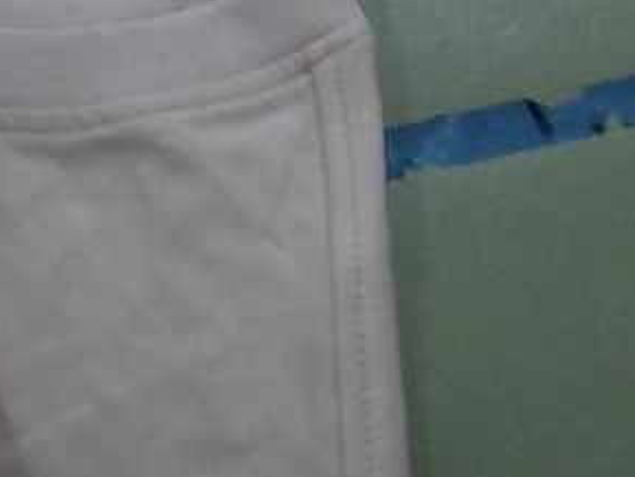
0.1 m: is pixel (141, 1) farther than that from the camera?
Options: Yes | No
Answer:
Yes
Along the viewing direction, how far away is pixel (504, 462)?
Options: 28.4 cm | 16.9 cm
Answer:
16.9 cm
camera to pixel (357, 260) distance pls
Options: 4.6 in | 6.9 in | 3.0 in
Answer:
6.9 in
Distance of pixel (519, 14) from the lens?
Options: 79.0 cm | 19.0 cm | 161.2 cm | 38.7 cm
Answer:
19.0 cm
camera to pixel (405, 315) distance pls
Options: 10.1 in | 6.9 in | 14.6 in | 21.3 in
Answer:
6.9 in
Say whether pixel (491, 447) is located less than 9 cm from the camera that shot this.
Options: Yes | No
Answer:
No
